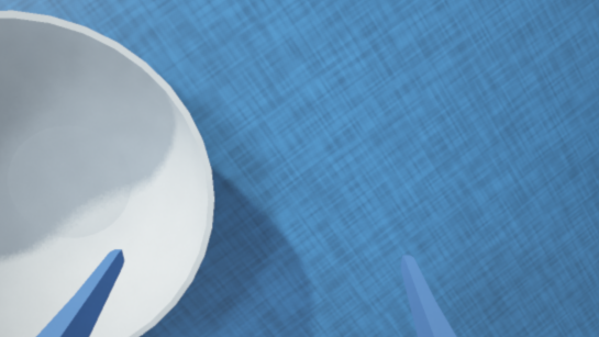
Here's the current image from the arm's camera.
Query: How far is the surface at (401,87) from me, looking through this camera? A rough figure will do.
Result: 11 inches
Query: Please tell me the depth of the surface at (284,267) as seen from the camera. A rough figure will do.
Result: 11 inches
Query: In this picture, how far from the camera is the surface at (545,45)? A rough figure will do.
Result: 11 inches
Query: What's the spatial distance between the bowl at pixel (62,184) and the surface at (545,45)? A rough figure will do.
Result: 13 inches
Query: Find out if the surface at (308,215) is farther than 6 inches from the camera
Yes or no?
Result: yes
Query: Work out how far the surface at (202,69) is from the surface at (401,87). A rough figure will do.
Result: 5 inches
